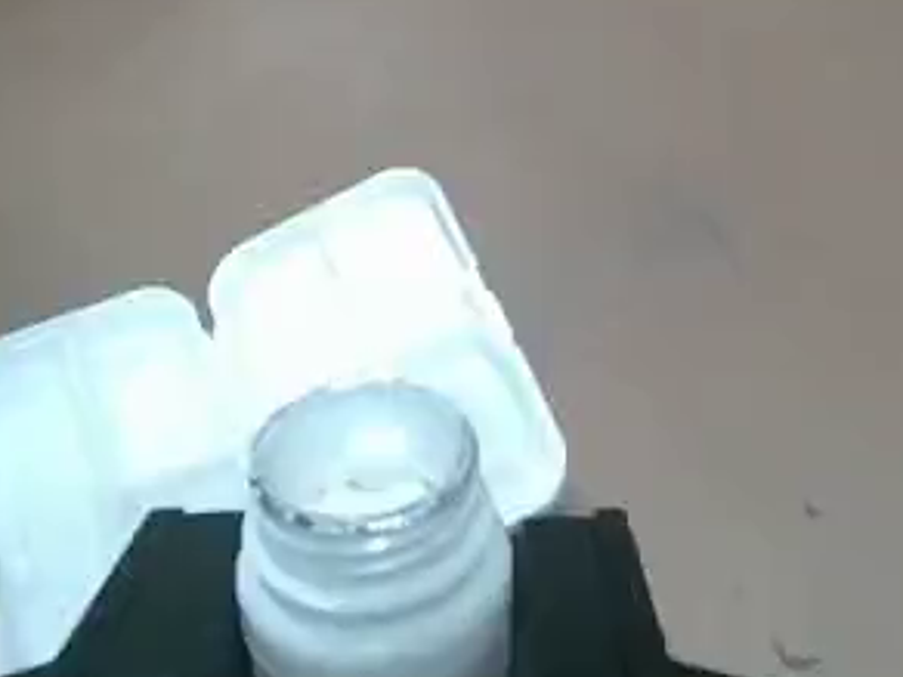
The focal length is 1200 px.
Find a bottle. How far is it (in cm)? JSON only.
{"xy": [375, 542], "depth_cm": 11.6}
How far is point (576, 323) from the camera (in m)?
0.345
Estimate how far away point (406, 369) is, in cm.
32.4
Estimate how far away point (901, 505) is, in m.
0.310
